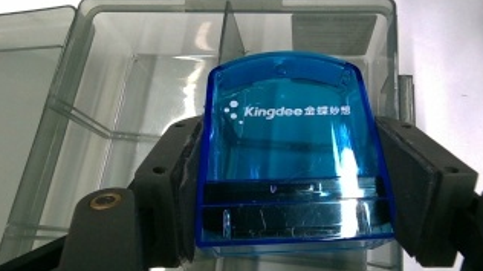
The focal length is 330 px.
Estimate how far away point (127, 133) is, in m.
0.163
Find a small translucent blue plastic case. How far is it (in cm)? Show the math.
Location: (295, 192)
Endpoints: (294, 52), (294, 250)
Apparent span = 250 - 52 = 198 px
Physical span ≈ 5.8 cm
Depth = focal length · physical span / apparent span = 330 · 5.8 / 198 = 9.7 cm
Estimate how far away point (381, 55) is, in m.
0.134
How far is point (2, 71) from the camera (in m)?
0.185
